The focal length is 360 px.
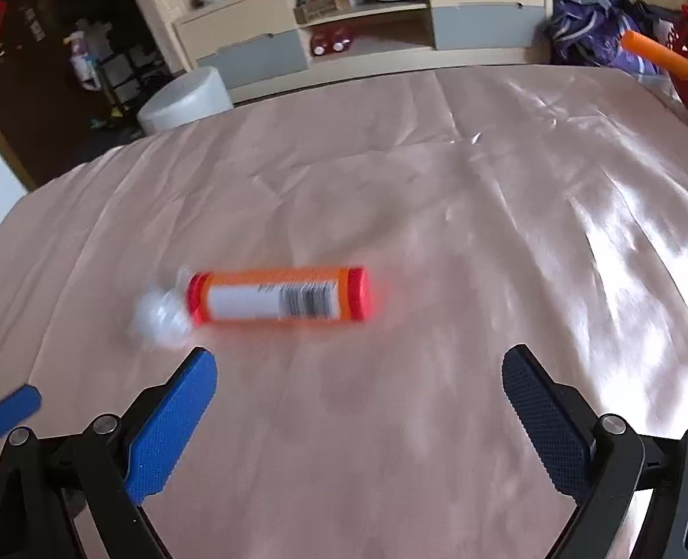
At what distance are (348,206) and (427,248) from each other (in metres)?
0.064

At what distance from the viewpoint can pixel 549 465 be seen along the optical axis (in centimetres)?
7.3

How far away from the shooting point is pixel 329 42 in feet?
3.948

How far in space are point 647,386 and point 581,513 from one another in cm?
12.3

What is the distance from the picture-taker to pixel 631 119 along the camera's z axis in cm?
21.8

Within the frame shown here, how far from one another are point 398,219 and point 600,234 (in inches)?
4.98

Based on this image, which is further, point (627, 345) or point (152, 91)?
point (152, 91)

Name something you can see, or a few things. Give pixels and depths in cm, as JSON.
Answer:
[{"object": "orange bottle", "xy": [279, 296], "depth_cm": 17.1}]

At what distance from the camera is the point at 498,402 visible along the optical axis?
5.46 inches

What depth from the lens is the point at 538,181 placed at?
0.672ft

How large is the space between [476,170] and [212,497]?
0.252 metres

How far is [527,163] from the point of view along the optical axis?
0.217m

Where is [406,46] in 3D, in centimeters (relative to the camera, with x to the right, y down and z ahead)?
(23.5, -89.1, 114.0)

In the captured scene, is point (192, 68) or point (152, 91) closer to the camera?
point (192, 68)

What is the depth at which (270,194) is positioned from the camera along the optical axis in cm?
25.8

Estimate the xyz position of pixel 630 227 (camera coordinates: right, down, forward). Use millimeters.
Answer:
(176, -29, 165)

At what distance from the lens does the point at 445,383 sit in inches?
5.92

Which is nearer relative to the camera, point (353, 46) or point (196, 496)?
point (196, 496)
